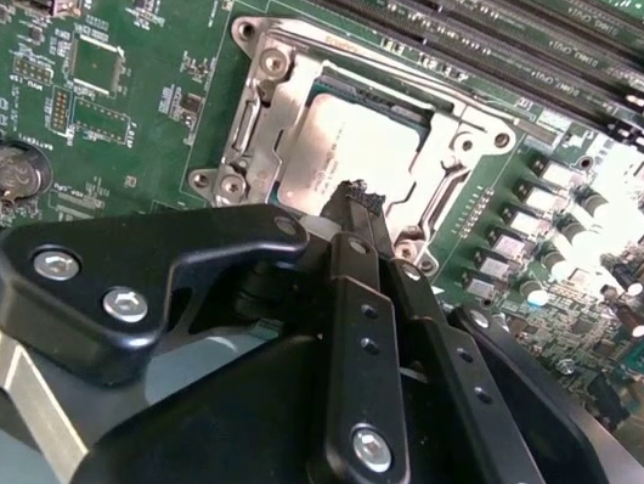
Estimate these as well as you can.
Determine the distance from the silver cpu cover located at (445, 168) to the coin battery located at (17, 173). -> 15.7 centimeters
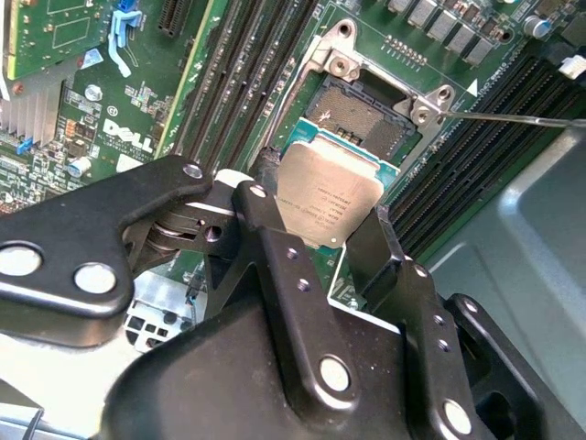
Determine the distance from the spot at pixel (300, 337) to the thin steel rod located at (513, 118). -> 12.0 centimeters
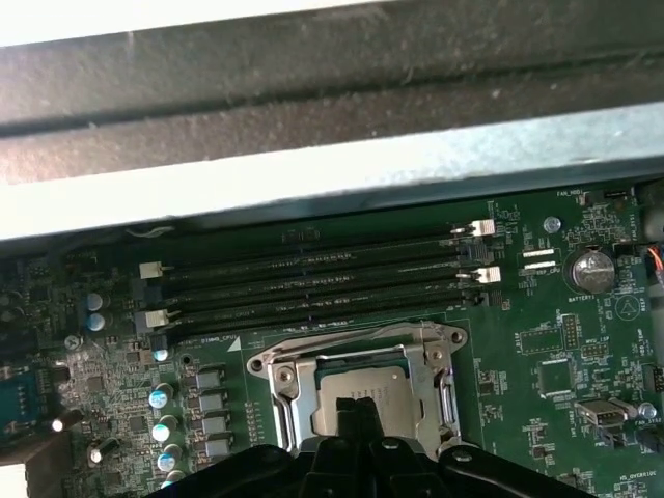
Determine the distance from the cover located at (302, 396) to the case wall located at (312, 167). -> 16.0 centimeters
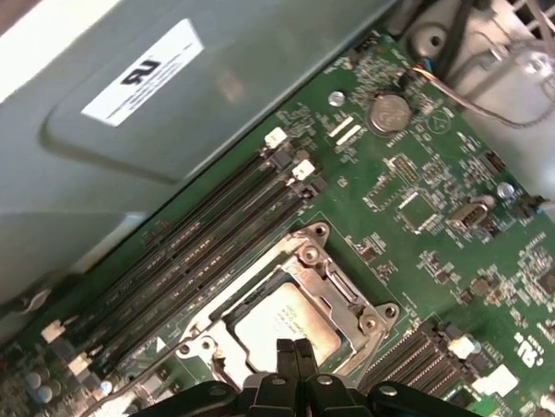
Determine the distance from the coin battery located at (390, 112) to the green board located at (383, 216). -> 5.3 centimeters
